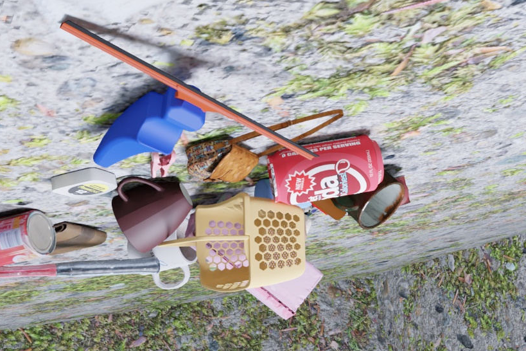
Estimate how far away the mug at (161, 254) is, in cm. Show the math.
Opposite edges: (127, 248), (189, 223)
Real span ≈ 12.0 cm
Span in the image = √((189 − 127)² + (248 − 223)²) = 67 px
Focal length ≈ 590 px
Depth = focal length × real span ÷ span in the image = 590 × 12.0 ÷ 67 = 105.7 cm
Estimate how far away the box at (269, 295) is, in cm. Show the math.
Opposite edges: (192, 214), (298, 308)
Real span ≈ 23.6 cm
Span in the image = √((298 − 192)² + (308 − 214)²) = 142 px
Depth = focal length × real span ÷ span in the image = 590 × 23.6 ÷ 142 = 98.1 cm
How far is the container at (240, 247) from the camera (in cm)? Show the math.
Opposite edges: (158, 246), (304, 220)
Real span ≈ 20.9 cm
Span in the image = √((304 − 158)² + (246 − 220)²) = 148 px
Depth = focal length × real span ÷ span in the image = 590 × 20.9 ÷ 148 = 83.3 cm
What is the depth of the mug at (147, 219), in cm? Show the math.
Opposite edges: (112, 206), (192, 206)
Real span ≈ 10.8 cm
Span in the image = 192 − 112 = 80 px
Depth = focal length × real span ÷ span in the image = 590 × 10.8 ÷ 80 = 79.7 cm
